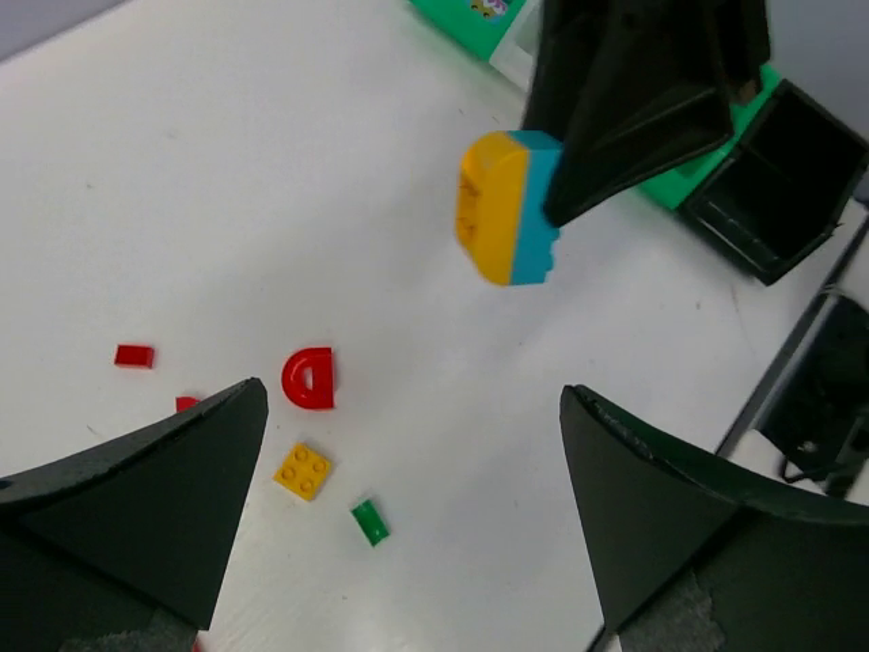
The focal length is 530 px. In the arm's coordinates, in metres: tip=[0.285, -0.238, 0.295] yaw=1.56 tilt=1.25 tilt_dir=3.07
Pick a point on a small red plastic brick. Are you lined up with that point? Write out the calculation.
Small red plastic brick: at (137, 356)
Going straight down, the gripper lands at: (357, 479)
Offset right in the image ≈ -0.172 m
Offset up in the image ≈ 0.082 m
Image right, in the arm's axes = (cos(yaw), sin(yaw)) = (cos(1.56), sin(1.56)) = (0.011, 1.000)
Image up, in the arm's axes = (-sin(yaw), cos(yaw)) = (-1.000, 0.011)
Move = offset right × image right + offset up × image up = -0.172 × (0.011, 1.000) + 0.082 × (-1.000, 0.011) = (-0.084, -0.171) m
Goal = tip + move = (0.285, -0.238) + (-0.084, -0.171) = (0.201, -0.409) m
Length of the move = √((-0.084)² + (-0.171)²) = 0.191 m
Lined up (within 0.02 m)? 0.191 ≥ 0.02, so no
